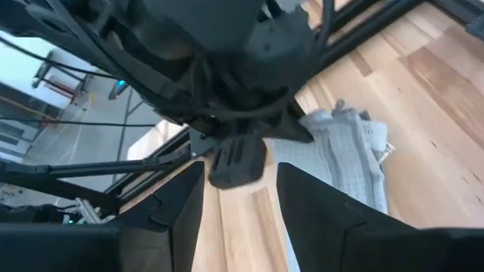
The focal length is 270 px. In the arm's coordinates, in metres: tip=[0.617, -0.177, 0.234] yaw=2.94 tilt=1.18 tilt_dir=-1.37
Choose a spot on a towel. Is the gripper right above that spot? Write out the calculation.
Towel: at (353, 154)
Going straight down, the gripper lands at: (406, 263)
Offset right in the image ~ -0.006 m
Offset up in the image ~ 0.107 m
Image right, in the arm's axes = (cos(yaw), sin(yaw)) = (cos(2.94), sin(2.94)) = (-0.980, 0.200)
Image up, in the arm's axes = (-sin(yaw), cos(yaw)) = (-0.200, -0.980)
Move = offset right * image right + offset up * image up = -0.006 * (-0.980, 0.200) + 0.107 * (-0.200, -0.980) = (-0.016, -0.106) m
Goal = tip + move = (0.617, -0.177) + (-0.016, -0.106) = (0.601, -0.283) m
Distance to move = sqrt((-0.016)**2 + (-0.106)**2) = 0.107 m
Lined up (within 0.02 m)? 0.107 >= 0.02, so no
